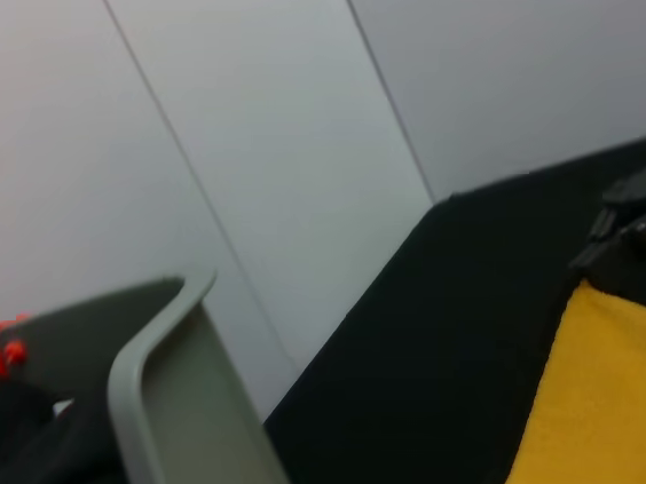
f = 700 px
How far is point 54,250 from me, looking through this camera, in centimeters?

I'd estimate 45.9 cm.

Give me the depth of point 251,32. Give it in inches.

It's 26.4 in away.

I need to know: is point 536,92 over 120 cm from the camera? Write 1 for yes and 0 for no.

0

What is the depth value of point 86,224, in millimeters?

The depth is 481 mm.

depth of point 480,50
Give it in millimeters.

That's 828 mm.

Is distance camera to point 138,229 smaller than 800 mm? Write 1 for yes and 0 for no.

1

